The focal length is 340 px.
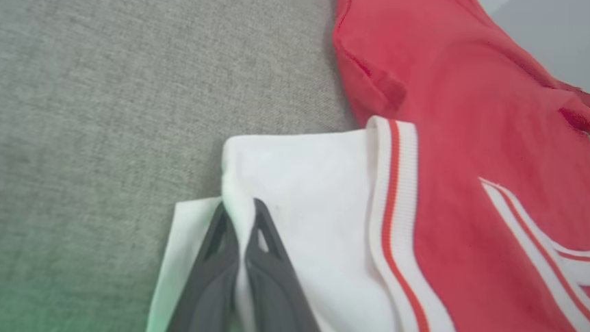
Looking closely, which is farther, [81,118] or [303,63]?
[303,63]

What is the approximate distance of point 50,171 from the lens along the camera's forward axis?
7.7 cm

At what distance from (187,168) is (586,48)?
0.89 m

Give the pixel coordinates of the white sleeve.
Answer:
(308,223)

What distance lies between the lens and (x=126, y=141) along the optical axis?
0.09 metres

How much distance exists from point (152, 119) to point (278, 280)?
6.0cm

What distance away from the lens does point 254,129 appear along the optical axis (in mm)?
115

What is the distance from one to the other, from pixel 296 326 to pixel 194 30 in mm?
102

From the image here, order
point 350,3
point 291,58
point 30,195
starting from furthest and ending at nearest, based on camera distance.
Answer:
point 350,3
point 291,58
point 30,195

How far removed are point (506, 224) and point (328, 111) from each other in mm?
87

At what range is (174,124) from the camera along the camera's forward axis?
3.91 inches

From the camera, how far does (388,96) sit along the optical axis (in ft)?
0.49

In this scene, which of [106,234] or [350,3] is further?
[350,3]

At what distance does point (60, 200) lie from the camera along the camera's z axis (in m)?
0.08

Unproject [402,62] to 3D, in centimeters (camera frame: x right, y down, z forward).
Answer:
(5.4, -5.2, 17.8)

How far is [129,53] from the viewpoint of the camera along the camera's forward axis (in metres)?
0.10

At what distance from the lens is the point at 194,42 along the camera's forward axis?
114 millimetres

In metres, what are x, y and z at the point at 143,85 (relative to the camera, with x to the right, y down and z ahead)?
(-0.047, -0.025, 0.098)
